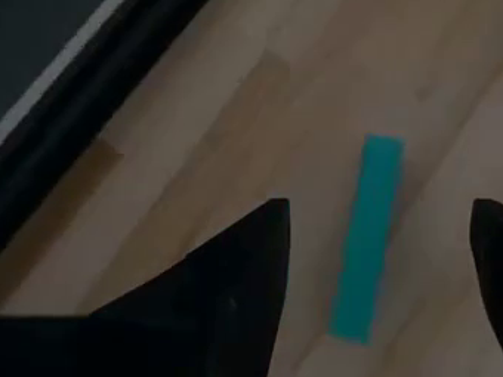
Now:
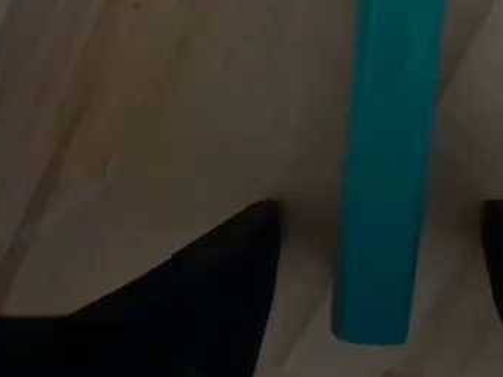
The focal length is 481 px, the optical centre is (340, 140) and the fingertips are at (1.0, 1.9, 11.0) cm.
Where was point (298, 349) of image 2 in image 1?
[305, 363]
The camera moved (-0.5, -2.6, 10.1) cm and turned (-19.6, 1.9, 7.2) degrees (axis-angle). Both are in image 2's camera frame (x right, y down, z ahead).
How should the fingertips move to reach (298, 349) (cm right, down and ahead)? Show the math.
In image 1: (305, 363)
Lens distortion: small
Corrected for the turn = (305, 363) rotated by (19.6, -1.9, -7.2) degrees = (309, 188)
Parallax in y = 188 - 349 = -161 px
Pixels from centre = 188 - 140 = 48 px
Depth = (focal length · move down - pixels from centre · move ahead) / parallax = (481 · (-2.6) - 48 · 10.1) / (-161) = (-1250.6 - 484.8) / (-161) = -1735.4 / (-161) = 10.8 cm
Right of the camera = (x - centre x) · depth / focal length = (298 - 340) · 10.8 / 481 = -0.9 cm
Down from the camera = (y - centre y) · depth / focal length = (349 - 140) · 10.8 / 481 = 4.7 cm
From the fingertips = (right, down, depth) - fingertips = (-0.9, 4.7, 10.8) - (1.0, 1.9, 11.0) = (-1.9, 2.8, -0.2) cm
Between the fingers? no
